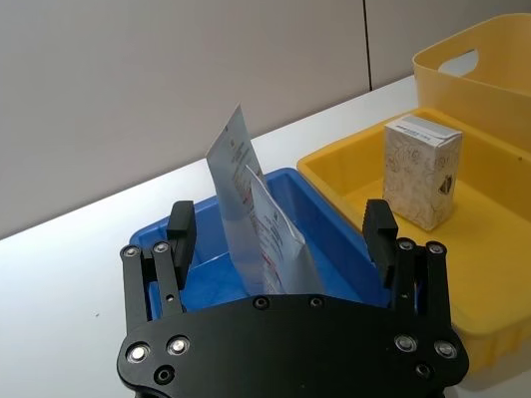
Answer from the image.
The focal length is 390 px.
**Question:** Please work out how wide the small cream carton is. Give it in cm.
**Answer:** 6.8 cm

**Question:** please estimate depth for the small cream carton
Give it in cm.
**Answer:** 35.5 cm

